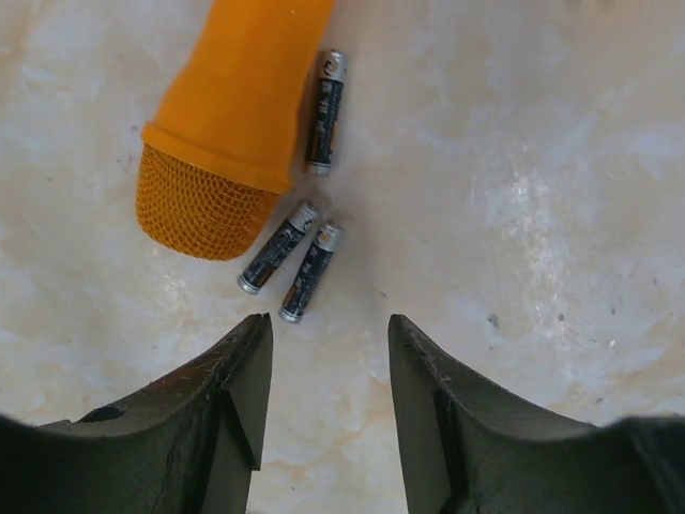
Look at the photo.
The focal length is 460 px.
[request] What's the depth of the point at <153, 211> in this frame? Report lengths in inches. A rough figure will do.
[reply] Roughly 6 inches from the viewpoint.
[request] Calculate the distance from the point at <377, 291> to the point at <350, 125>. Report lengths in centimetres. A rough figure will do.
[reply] Looks like 6 centimetres.
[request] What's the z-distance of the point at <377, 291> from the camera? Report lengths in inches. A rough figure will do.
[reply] Close to 7 inches.
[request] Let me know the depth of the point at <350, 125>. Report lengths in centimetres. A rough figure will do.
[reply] Around 17 centimetres.
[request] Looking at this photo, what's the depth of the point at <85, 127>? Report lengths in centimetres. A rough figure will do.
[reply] The camera is 18 centimetres from the point at <85, 127>.
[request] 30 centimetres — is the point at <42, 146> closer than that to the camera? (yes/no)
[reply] Yes
